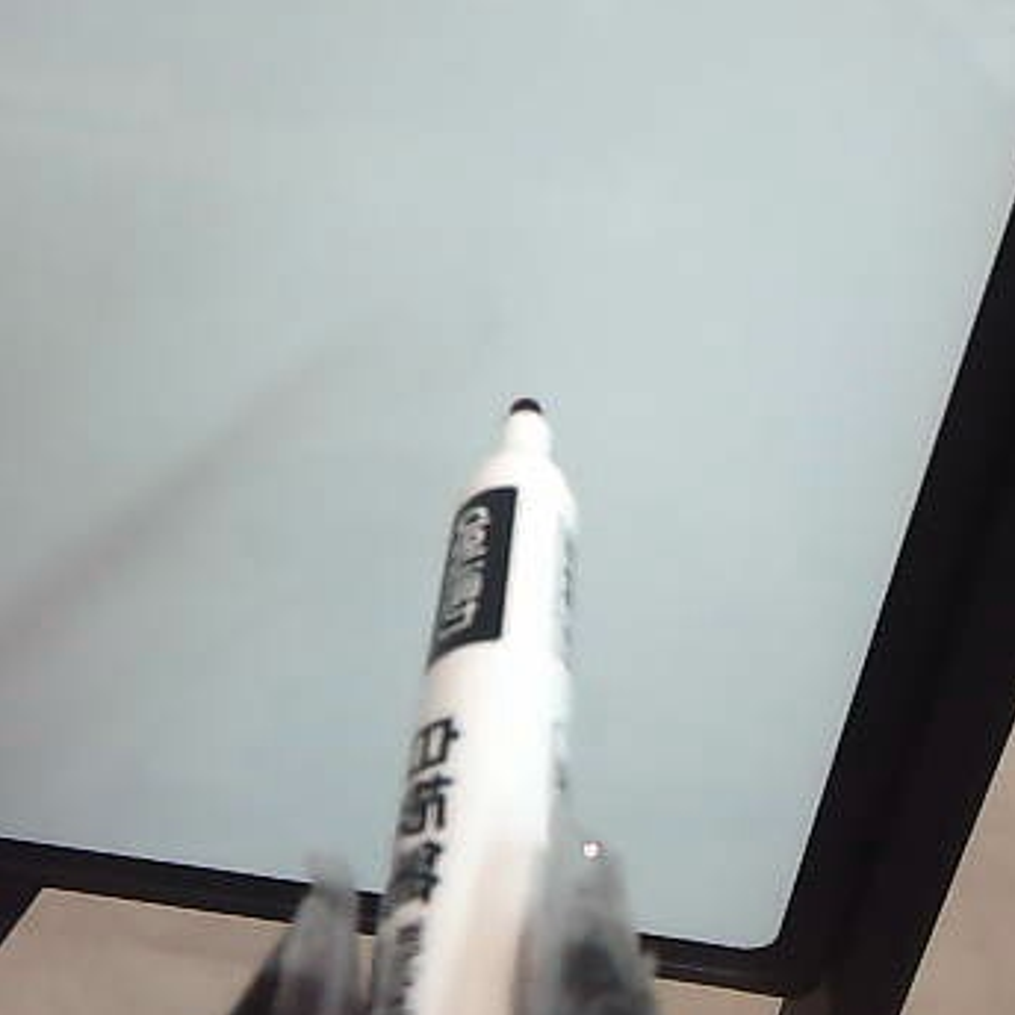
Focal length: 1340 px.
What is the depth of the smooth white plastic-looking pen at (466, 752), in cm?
11.6
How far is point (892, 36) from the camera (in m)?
0.273
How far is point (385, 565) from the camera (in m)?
0.331
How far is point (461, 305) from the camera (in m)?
0.301
